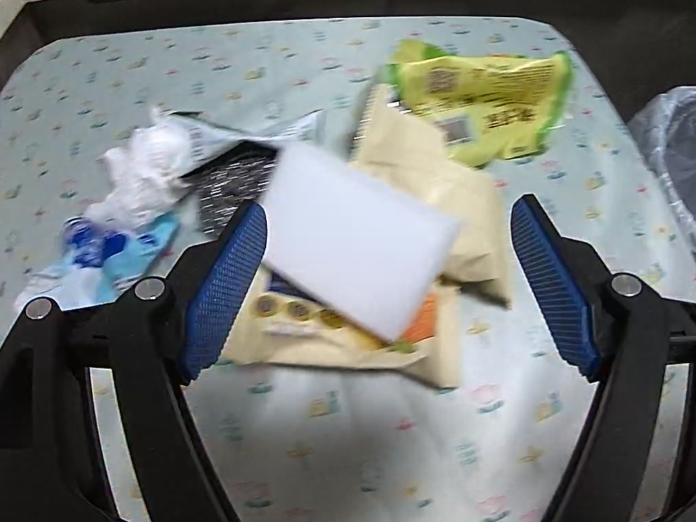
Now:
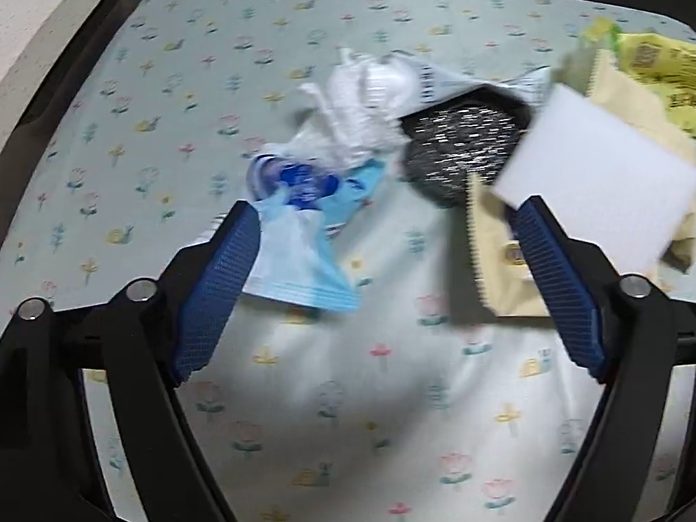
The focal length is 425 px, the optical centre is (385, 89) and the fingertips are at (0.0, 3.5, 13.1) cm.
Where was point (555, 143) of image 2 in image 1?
[287, 203]
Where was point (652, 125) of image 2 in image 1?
[423, 164]
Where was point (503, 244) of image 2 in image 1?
[256, 296]
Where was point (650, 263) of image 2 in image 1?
[411, 318]
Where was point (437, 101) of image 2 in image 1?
[208, 158]
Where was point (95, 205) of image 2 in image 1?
out of view
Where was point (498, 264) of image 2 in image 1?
[250, 316]
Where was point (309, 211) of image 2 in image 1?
[89, 269]
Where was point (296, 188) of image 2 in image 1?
[82, 249]
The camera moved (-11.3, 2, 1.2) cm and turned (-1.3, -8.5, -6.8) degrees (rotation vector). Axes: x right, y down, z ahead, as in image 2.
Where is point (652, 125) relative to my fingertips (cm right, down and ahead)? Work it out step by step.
Match in image 1: (423, 164)
Lens distortion: too large to triangulate
Estimated depth ≈ 22.8 cm
Right of the camera ≈ 16.7 cm
Down from the camera ≈ 2.3 cm
Offset = (right, down, depth) - fingertips = (16.7, 2.3, 22.8) - (0.0, 3.5, 13.1) = (16.7, -1.2, 9.7) cm
Between the fingers? no
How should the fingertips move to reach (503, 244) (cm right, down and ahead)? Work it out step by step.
Match in image 1: (256, 296)
Lens distortion: too large to triangulate
Estimated depth ≈ 20.5 cm
Right of the camera ≈ 6.1 cm
Down from the camera ≈ 8.1 cm
Offset = (right, down, depth) - fingertips = (6.1, 8.1, 20.5) - (0.0, 3.5, 13.1) = (6.1, 4.6, 7.4) cm
Between the fingers? no
